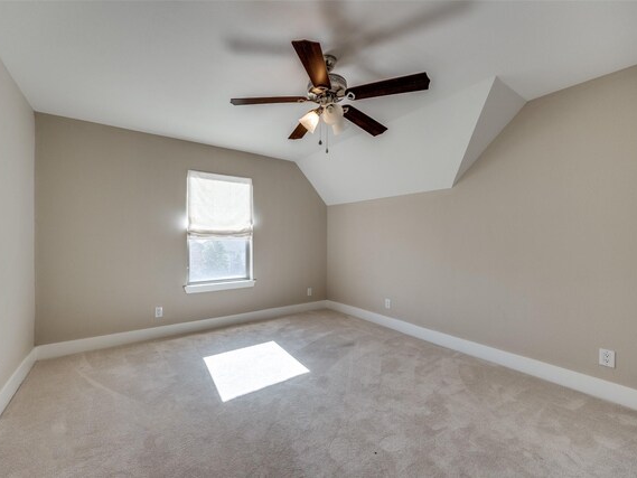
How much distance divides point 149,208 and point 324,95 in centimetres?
252

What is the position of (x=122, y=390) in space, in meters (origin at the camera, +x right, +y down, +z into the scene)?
(-1.55, 1.20, 2.22)

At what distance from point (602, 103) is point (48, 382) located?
4.93 metres

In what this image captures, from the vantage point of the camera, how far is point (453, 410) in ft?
6.73

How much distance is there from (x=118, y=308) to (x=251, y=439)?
238cm

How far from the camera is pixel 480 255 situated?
299cm

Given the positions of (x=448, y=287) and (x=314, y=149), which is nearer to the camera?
(x=448, y=287)

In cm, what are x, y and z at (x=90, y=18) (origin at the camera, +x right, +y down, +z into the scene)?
(-133, -128, 162)

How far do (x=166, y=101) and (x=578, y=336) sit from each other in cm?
402

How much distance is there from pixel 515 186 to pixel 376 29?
75.4 inches

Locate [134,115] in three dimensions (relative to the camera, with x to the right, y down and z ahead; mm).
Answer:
(-1876, -1254, 2860)

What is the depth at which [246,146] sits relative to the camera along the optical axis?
3778 millimetres

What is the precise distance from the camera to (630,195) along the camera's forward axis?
7.09ft

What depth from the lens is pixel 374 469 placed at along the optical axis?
4.96 ft

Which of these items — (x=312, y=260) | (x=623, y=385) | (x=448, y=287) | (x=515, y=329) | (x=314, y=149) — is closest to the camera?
(x=623, y=385)

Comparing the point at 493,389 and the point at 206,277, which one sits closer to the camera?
the point at 493,389

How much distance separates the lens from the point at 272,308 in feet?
14.2

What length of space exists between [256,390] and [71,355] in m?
2.11

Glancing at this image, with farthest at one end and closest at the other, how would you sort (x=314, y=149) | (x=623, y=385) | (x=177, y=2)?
(x=314, y=149) > (x=623, y=385) > (x=177, y=2)

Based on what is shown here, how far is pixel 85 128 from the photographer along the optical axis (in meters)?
2.96

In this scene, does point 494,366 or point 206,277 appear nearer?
point 494,366

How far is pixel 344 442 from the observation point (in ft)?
5.58

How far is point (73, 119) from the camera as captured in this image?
2.90 metres
